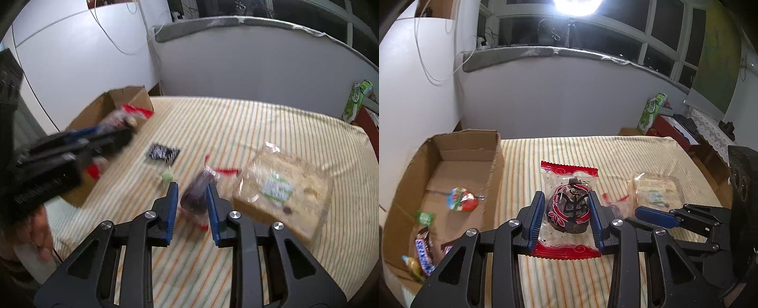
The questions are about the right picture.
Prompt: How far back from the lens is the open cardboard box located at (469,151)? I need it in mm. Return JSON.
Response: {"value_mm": 221}

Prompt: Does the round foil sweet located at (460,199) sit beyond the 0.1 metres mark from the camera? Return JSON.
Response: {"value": true}

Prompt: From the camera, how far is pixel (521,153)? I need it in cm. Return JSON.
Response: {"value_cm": 26.9}

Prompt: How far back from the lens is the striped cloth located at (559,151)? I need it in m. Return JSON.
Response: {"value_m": 0.284}

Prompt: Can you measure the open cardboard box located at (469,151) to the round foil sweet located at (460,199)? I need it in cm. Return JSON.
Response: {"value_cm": 9.7}

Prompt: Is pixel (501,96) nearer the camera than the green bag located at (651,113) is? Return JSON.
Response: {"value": true}

